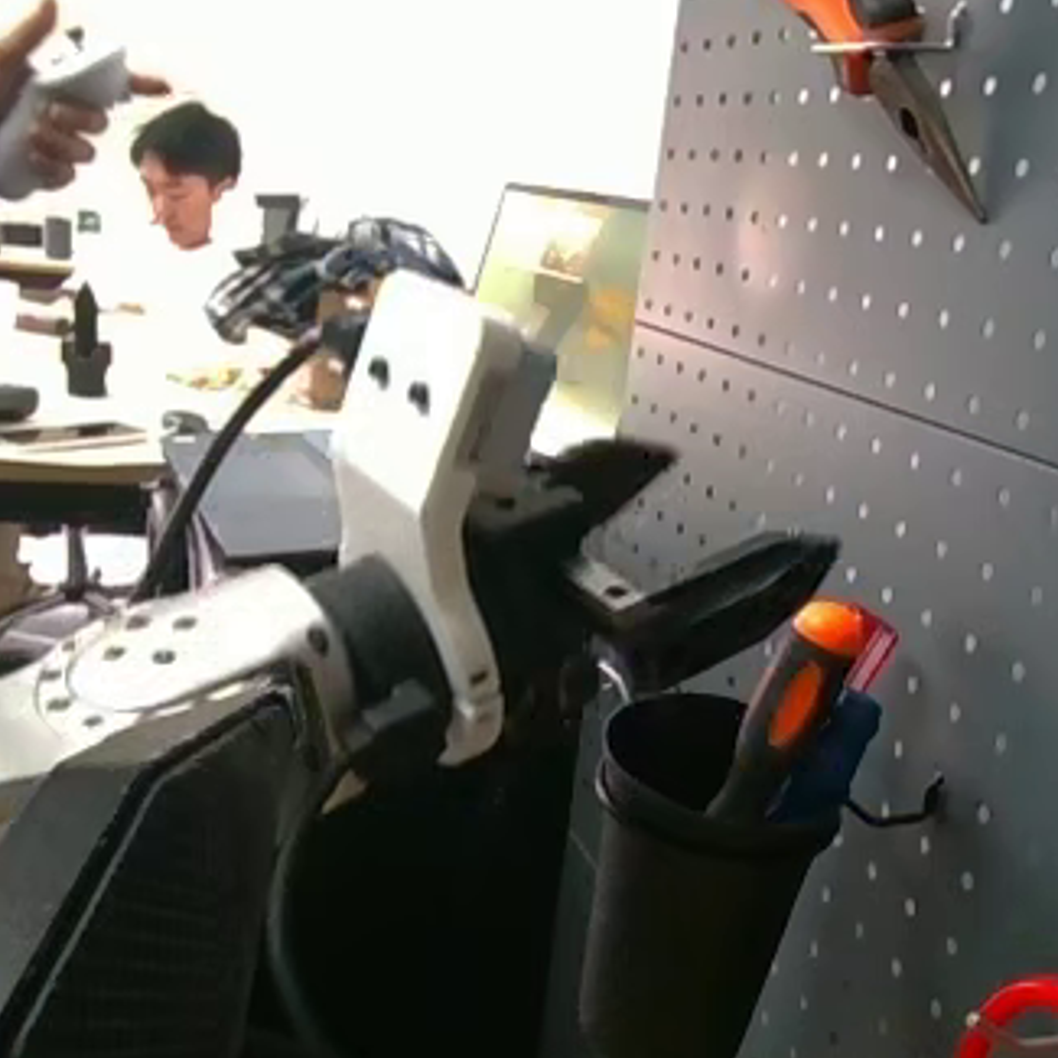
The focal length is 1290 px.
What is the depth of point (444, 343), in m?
0.283
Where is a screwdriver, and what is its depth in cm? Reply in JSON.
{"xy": [825, 639], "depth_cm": 39.7}
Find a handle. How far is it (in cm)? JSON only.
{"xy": [883, 11], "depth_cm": 38.4}
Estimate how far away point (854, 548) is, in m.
0.453
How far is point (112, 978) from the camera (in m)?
0.072
